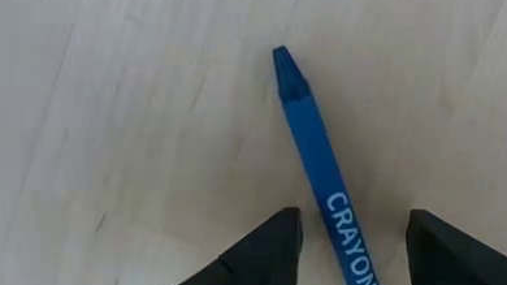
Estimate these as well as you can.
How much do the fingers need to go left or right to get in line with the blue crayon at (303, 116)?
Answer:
Left 1.3 cm
